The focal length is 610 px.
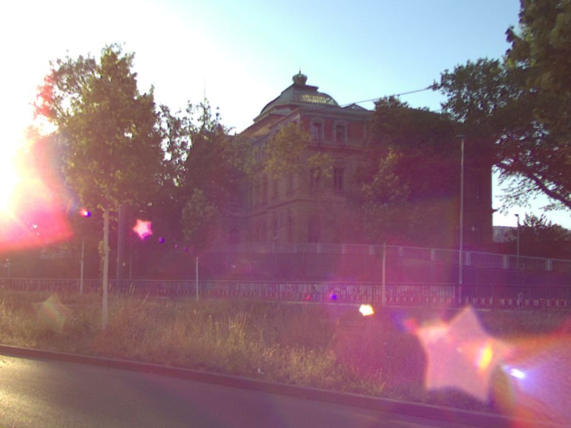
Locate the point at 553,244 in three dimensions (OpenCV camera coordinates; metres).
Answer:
(20.43, 2.43, 49.93)

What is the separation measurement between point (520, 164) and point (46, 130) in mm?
44764

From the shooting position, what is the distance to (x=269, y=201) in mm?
74151

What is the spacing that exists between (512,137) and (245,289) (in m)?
33.6

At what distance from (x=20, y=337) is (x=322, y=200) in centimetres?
4325

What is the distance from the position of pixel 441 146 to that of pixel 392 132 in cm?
692

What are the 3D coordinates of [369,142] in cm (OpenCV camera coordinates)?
(745, -626, 5733)

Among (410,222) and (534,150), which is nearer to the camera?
(410,222)

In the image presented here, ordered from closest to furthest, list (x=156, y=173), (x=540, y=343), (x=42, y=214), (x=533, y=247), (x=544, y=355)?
(x=544, y=355) < (x=540, y=343) < (x=156, y=173) < (x=533, y=247) < (x=42, y=214)

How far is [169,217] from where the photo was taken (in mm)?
52890

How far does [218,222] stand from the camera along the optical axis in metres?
31.3

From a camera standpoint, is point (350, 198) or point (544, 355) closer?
point (544, 355)

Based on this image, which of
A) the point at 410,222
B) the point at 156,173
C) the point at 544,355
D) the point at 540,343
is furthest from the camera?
the point at 410,222

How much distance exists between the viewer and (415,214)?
82.5 ft

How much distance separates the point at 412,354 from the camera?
912cm

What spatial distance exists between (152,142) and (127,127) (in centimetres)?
68

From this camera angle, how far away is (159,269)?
2129 inches

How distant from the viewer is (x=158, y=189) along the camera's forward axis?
1401 cm

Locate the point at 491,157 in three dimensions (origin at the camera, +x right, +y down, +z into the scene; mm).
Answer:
(17708, -4675, 56060)

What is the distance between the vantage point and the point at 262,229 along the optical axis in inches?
3101

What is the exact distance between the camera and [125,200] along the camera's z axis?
540 inches

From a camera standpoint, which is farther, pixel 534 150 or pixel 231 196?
pixel 534 150

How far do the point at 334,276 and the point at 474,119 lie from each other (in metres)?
24.4
